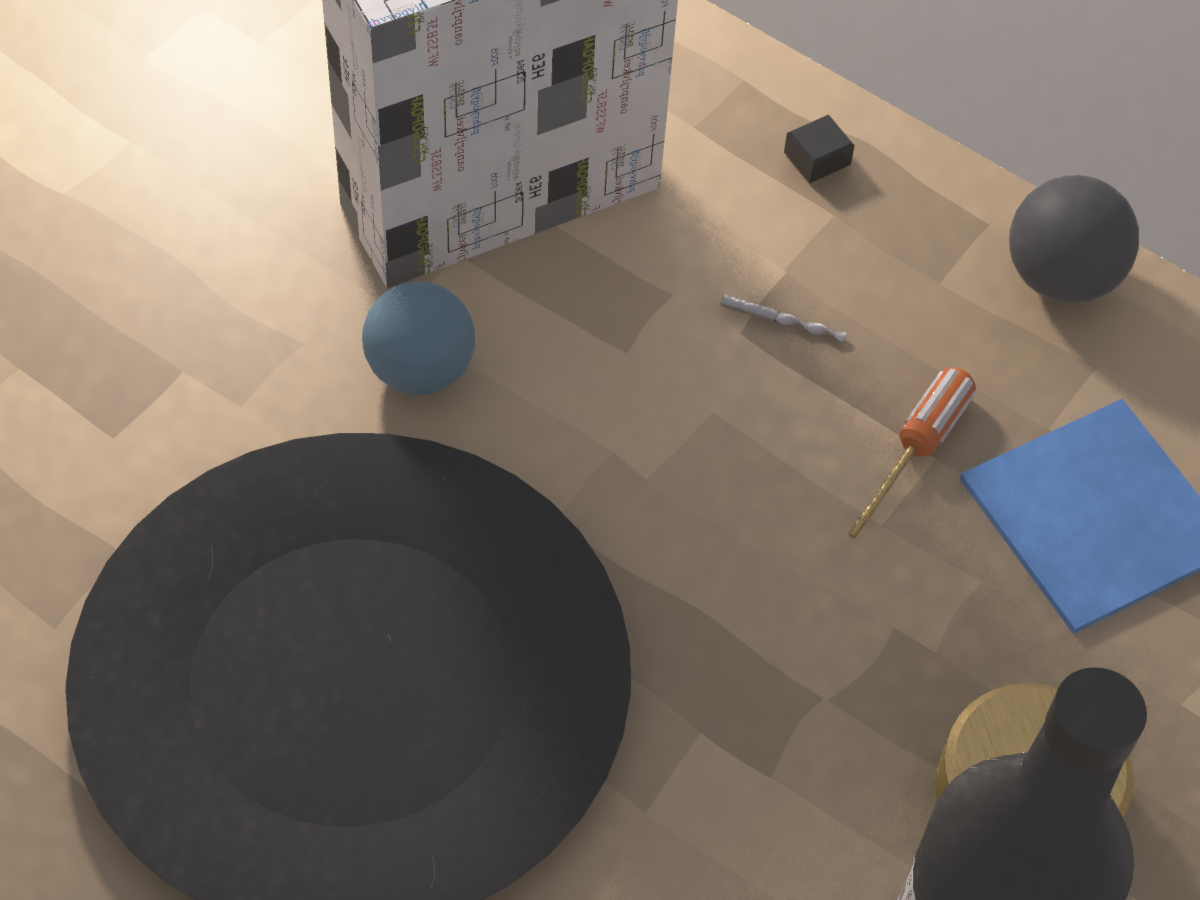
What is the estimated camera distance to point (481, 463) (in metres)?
1.123

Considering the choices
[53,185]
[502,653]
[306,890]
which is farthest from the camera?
[53,185]

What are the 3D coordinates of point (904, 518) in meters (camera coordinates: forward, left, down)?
(1.133, -0.151, 0.034)

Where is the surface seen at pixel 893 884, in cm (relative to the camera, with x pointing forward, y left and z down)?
(102.7, -13.2, 19.5)

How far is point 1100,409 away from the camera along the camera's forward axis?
1167 millimetres

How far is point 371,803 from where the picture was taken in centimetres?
103.4

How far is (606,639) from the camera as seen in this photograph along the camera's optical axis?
1.074 m

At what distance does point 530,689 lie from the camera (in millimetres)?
1066

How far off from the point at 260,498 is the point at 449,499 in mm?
92

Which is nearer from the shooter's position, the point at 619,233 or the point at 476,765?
the point at 476,765

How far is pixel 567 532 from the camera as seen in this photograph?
1104 mm

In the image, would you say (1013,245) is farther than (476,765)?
Yes

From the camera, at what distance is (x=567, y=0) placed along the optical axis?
42.56 inches

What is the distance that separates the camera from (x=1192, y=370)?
1.189 metres

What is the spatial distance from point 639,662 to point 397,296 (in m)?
0.217

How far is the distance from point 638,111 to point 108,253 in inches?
11.37

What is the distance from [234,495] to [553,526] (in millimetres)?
156
